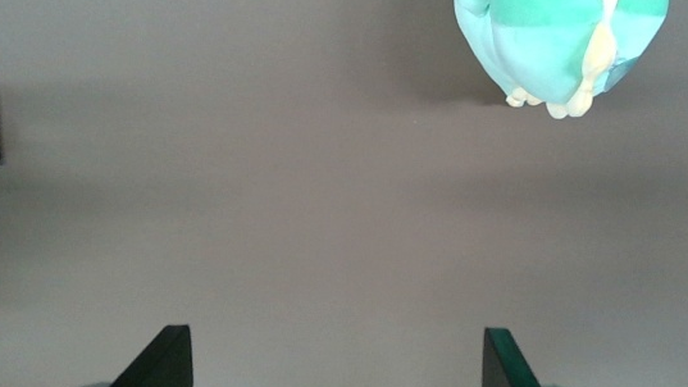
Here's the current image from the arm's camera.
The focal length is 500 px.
How far away from the fingertips is the plush toy at pixel x=560, y=13?
[1] 11.8 centimetres
[2] 3.5 centimetres
[3] 21.6 centimetres
[4] 6.4 centimetres
Answer: 3
